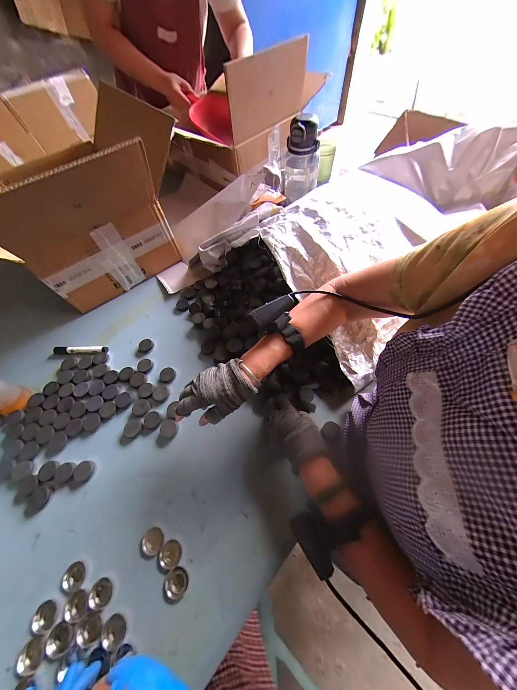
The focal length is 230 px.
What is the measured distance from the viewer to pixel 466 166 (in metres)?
0.58

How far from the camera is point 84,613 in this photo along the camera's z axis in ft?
1.10

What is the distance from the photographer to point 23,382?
54.1 centimetres

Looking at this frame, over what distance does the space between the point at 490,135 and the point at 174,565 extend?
1.09 metres

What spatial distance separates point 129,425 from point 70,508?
0.15 m

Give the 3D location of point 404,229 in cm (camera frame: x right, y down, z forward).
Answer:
(31.4, -24.8, 49.7)

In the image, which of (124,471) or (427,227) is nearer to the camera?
(124,471)

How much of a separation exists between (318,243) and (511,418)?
39.0 cm

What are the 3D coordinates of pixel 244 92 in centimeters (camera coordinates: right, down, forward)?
(-3.9, -69.3, 63.6)

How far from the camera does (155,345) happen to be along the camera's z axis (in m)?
0.56

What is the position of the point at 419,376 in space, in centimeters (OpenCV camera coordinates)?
(17.1, 3.4, 24.7)

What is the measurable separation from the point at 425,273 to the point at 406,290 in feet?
0.09

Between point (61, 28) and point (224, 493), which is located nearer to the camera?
point (224, 493)

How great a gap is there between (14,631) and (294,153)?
3.469 ft

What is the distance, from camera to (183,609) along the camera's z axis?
331mm

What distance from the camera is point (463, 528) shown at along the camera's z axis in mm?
176

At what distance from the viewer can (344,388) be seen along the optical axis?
45.7cm

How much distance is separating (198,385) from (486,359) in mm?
321

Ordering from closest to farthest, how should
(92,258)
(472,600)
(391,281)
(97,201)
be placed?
(472,600), (391,281), (97,201), (92,258)

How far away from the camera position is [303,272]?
0.46 metres

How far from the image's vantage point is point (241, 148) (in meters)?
0.69

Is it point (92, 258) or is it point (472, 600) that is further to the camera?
point (92, 258)

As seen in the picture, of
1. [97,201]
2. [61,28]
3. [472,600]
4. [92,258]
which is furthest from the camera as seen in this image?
[61,28]
